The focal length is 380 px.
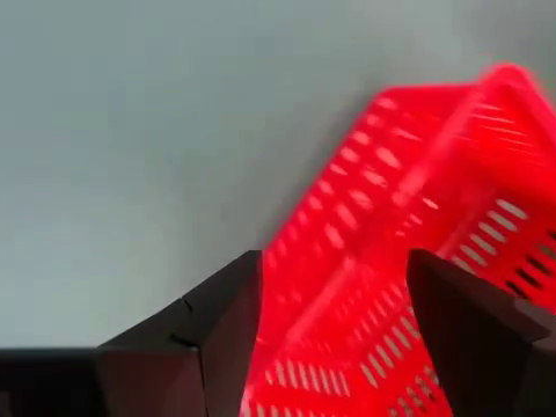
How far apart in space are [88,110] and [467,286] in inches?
4.67

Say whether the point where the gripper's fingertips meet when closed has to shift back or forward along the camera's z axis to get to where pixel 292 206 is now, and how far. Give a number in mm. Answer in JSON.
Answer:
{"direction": "forward", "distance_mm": 43}

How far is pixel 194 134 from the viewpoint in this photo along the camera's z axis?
13.2cm

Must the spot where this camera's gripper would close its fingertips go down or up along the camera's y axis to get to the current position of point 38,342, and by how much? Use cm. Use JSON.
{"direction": "down", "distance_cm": 3.7}

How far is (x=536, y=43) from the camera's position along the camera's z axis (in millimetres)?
137

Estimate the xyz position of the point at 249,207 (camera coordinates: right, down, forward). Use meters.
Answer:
(-0.011, 0.000, 0.150)

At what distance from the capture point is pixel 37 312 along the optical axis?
0.512 feet

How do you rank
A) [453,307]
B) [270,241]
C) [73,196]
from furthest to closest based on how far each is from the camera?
[270,241], [73,196], [453,307]

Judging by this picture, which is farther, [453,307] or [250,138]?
[250,138]

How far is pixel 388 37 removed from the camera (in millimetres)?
127

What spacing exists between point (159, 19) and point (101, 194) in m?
0.062

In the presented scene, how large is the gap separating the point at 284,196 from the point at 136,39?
7.2 cm

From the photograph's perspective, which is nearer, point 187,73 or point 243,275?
point 243,275

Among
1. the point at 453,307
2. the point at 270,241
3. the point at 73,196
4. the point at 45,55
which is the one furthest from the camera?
the point at 270,241

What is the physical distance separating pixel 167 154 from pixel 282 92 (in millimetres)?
45

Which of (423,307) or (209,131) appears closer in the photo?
(423,307)

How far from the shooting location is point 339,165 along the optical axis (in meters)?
0.133

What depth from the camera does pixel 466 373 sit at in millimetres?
75

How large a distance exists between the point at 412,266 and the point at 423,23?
85 mm

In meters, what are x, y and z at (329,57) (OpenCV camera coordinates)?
(0.018, -0.051, 0.127)

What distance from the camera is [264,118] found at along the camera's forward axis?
13.4 cm

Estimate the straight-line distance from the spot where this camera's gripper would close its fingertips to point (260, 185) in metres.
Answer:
0.053

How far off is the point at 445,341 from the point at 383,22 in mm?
102

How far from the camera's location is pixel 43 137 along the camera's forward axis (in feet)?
0.410

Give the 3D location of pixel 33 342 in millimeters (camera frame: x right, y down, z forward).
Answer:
(-99, 54, 162)

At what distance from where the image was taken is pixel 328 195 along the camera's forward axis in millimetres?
130

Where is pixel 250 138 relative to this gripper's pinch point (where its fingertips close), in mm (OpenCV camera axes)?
(-29, -42, 28)
